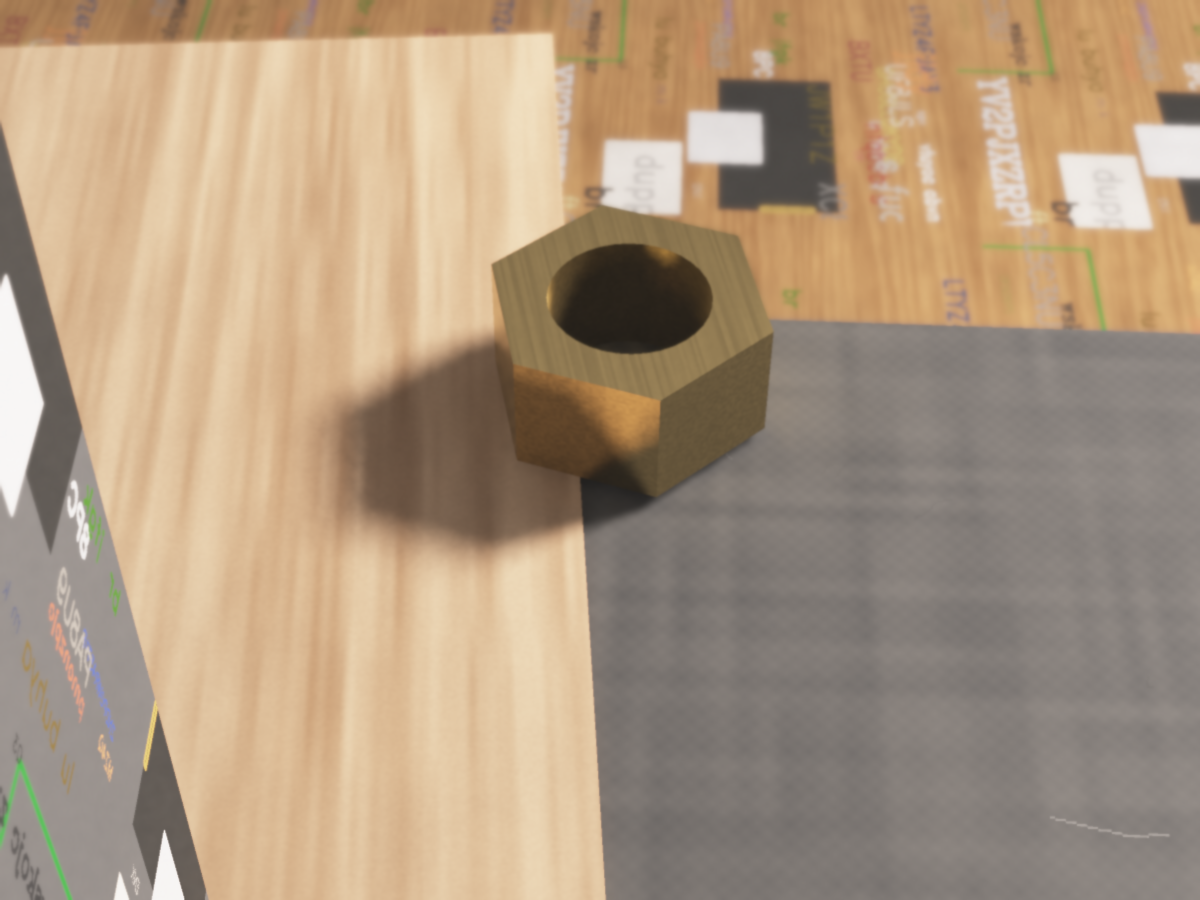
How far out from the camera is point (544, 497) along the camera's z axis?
28.8cm

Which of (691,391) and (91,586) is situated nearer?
(91,586)

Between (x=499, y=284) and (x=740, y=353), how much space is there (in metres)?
0.038

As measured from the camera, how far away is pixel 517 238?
1.079 feet

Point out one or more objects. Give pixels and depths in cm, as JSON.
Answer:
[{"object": "nut", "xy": [630, 397], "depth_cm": 27.4}]

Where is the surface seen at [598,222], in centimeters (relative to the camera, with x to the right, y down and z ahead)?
(0.0, -3.5, 30.0)

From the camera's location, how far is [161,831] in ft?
0.647

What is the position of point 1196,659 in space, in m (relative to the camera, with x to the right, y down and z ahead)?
(0.083, 0.029, 0.269)

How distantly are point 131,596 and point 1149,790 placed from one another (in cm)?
14.2

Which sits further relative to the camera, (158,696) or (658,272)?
(658,272)

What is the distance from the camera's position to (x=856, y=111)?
137.8cm

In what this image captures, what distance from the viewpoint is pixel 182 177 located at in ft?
1.115

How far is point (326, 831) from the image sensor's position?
0.248 meters

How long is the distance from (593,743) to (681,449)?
0.049 metres

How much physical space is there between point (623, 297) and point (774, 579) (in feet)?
0.178

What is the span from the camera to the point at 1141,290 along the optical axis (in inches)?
49.07

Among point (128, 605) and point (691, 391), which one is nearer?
point (128, 605)

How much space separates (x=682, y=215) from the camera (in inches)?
51.03
